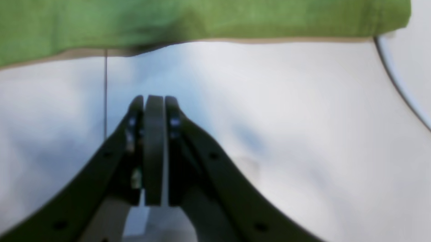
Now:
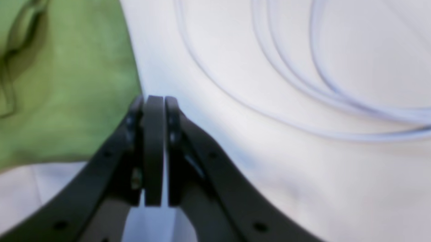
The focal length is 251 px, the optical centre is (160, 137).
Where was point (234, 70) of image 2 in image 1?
[407, 50]
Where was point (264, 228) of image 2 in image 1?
on the gripper
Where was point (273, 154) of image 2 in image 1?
[413, 169]
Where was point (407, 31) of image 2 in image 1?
out of view
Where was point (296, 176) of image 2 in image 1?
out of view
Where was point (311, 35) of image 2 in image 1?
out of view
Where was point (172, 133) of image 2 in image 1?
on the gripper
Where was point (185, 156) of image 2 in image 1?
on the gripper
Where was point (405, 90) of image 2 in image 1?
out of view
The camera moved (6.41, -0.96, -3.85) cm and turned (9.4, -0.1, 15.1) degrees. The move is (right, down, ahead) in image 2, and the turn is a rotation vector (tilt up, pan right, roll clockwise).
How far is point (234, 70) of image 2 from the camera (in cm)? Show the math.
In image 1: (407, 50)
Lens distortion: too large to triangulate
Depth ~ 17.6 cm
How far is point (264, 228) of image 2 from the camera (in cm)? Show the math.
In image 1: it moves with the camera, so can't triangulate
Depth ~ 5.8 cm
